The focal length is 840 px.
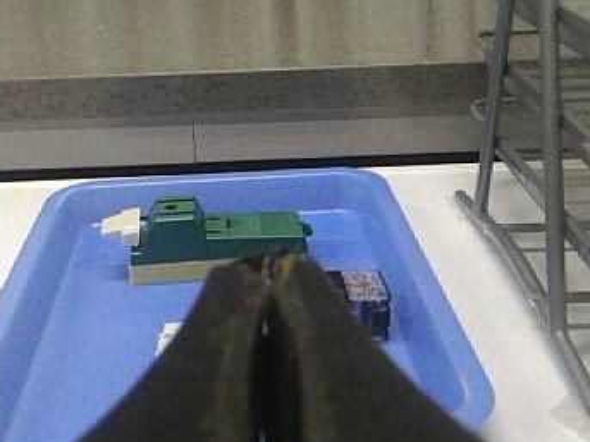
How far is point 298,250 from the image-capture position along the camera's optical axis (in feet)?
1.893

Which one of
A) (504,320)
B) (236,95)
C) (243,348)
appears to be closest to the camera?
(243,348)

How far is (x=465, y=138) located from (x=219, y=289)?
689 mm

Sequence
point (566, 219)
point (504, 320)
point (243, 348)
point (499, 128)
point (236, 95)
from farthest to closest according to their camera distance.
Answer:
point (236, 95) → point (499, 128) → point (504, 320) → point (566, 219) → point (243, 348)

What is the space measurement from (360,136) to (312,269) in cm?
66.1

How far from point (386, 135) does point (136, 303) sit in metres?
0.313

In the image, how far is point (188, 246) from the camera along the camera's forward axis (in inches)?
22.23

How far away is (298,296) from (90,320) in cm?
45.0

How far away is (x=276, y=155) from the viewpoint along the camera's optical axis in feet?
2.534

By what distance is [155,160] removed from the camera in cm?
76.8

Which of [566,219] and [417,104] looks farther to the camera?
[417,104]

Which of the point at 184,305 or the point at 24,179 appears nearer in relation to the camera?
the point at 184,305

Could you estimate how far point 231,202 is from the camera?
669mm

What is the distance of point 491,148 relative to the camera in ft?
2.001

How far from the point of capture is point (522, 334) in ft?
1.702

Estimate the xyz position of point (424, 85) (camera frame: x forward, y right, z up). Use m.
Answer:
(0.739, 0.114, 0.120)

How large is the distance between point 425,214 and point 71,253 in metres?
0.273

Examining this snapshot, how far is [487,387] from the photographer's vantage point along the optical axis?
417mm

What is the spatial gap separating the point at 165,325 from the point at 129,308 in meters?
0.058

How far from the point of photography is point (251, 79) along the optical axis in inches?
28.70

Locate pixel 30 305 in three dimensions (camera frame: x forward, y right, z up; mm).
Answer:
(516, -160, -51)

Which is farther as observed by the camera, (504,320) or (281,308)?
(504,320)

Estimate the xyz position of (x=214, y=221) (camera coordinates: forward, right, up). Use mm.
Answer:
(590, -56, 0)
